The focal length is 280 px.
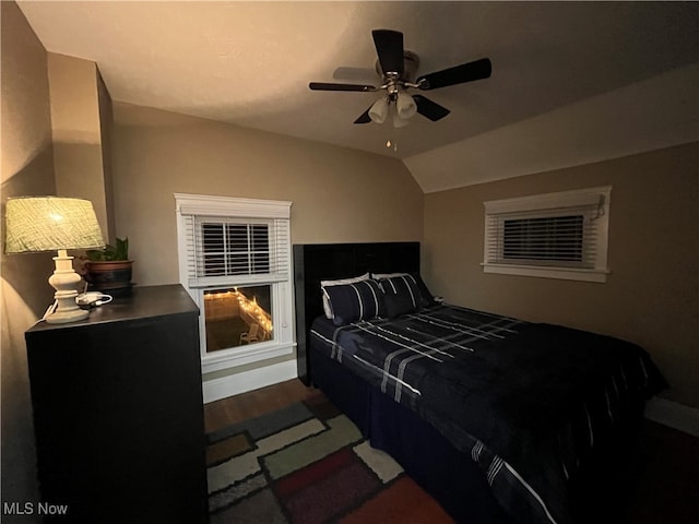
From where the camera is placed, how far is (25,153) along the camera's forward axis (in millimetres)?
1302

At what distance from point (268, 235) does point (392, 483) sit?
2.19 metres

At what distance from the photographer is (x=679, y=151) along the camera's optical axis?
2.08 m

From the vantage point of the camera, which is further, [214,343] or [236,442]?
[214,343]

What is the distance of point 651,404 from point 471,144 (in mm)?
2684

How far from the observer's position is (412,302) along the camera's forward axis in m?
2.84

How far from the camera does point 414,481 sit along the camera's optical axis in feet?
5.43

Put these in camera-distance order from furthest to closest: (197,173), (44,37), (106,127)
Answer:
(197,173) → (106,127) → (44,37)

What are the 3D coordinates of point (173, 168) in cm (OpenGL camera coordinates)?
(-143, 76, -231)

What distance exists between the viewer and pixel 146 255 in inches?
88.1

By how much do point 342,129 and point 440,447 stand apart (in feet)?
8.44

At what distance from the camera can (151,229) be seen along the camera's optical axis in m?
2.25

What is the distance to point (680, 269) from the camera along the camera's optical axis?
2.10m

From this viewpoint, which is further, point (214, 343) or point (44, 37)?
point (214, 343)

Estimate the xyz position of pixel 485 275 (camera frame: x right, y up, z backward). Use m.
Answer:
(1.59, -0.16, -3.33)

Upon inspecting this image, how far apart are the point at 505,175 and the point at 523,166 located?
211mm

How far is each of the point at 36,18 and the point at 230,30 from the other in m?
0.89

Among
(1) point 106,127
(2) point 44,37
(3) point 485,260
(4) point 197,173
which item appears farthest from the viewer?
(3) point 485,260

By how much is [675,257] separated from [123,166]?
4174mm

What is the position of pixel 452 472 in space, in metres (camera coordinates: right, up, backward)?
(0.51, -1.04, -1.42)

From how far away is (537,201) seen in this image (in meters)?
2.86

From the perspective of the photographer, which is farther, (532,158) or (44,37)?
(532,158)

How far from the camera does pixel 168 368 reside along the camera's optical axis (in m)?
1.12
